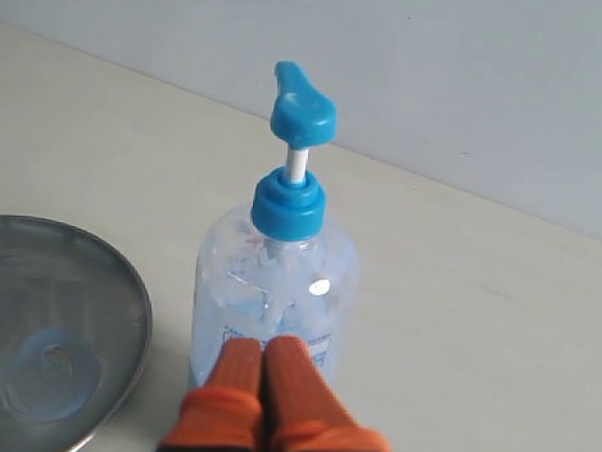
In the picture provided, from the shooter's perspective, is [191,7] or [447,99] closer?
[447,99]

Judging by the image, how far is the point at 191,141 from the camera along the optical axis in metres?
0.702

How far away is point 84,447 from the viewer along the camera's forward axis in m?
0.416

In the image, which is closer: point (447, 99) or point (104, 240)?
point (104, 240)

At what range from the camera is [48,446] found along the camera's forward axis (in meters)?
0.408

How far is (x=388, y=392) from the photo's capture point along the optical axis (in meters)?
0.488

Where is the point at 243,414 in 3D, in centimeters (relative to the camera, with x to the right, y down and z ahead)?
(-0.8, 2.6, 8.9)

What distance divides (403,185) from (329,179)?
0.082 metres

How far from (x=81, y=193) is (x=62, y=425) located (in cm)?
25.5

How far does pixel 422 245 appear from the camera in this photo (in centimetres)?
62.5

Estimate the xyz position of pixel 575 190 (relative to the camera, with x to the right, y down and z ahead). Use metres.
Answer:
(0.271, -0.035, 0.653)

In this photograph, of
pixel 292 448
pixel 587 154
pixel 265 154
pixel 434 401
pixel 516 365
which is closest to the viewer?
pixel 292 448

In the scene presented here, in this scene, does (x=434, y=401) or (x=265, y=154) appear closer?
(x=434, y=401)

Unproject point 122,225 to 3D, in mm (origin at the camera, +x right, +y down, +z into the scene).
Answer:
(-167, -1, 581)

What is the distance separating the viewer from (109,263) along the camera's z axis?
52.8 centimetres

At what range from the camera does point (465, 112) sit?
2.140 feet

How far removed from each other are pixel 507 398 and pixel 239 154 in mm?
364

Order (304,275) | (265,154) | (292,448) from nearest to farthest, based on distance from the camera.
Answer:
(292,448), (304,275), (265,154)

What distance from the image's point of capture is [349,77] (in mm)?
684

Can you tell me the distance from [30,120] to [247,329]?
496mm

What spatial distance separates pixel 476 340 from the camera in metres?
0.543

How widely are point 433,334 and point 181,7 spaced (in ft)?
1.506

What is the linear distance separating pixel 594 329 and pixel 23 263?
493mm
